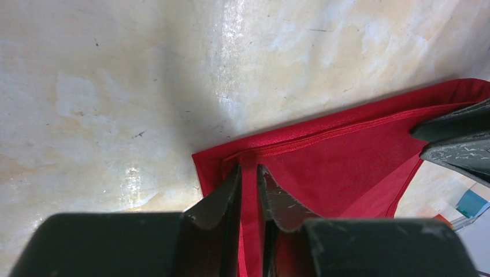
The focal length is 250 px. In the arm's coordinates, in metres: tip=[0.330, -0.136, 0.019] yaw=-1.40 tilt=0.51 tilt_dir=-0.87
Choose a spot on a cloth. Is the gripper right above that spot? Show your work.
Cloth: pixel (341, 160)
Spot straight below the gripper: (244, 164)
Gap right in the picture ≈ 0.078 m
Gap up in the picture ≈ -0.020 m
Picture right, in the arm's axes = (cos(yaw), sin(yaw)) = (cos(-1.40), sin(-1.40)) = (0.170, -0.985)
Picture up, in the arm's axes = (-sin(yaw), cos(yaw)) = (0.985, 0.170)
Move = gap right · picture right + gap up · picture up = 0.078 · (0.170, -0.985) + (-0.020) · (0.985, 0.170) = (-0.006, -0.080) m
New position = tip + move = (0.330, -0.136) + (-0.006, -0.080) = (0.324, -0.216) m
Distance to move = √((-0.006)² + (-0.080)²) = 0.080 m
Lined up (within 0.02 m)? 0.080 ≥ 0.02, so no
